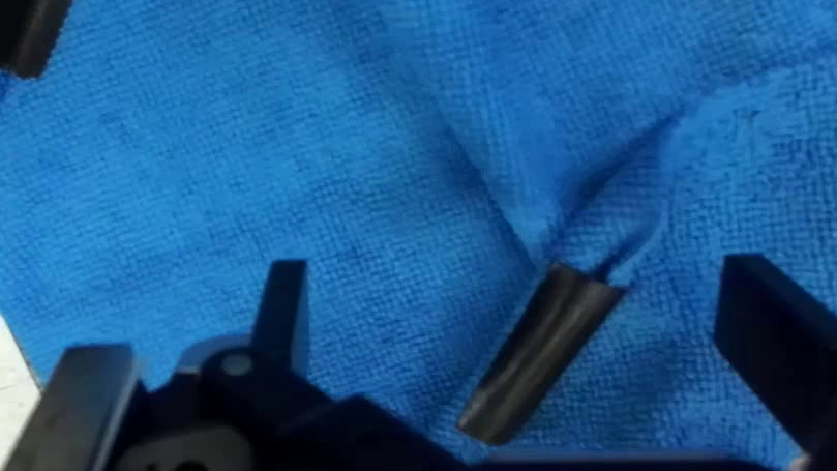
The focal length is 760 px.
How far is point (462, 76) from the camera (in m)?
0.165
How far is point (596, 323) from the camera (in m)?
0.178
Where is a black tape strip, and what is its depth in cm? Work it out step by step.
Position in the image: (540, 355)
Edge pixels: (474, 439), (593, 273)
Span in the image = √((593 - 474)² + (439 - 273)²) = 204 px
Physical span ≈ 5.1 cm
Distance = focal length × physical span / span in the image = 760 × 5.1 / 204 = 19.0 cm
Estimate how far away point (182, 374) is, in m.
0.119
